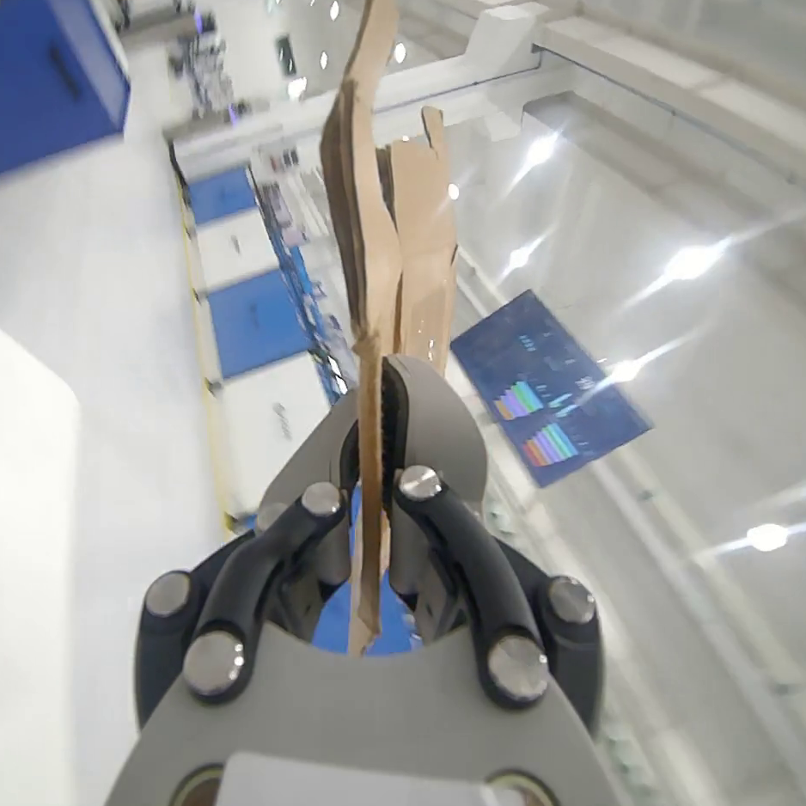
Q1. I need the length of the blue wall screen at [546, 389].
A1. Roughly 1.85 m

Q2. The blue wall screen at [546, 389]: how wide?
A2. Roughly 1.14 m

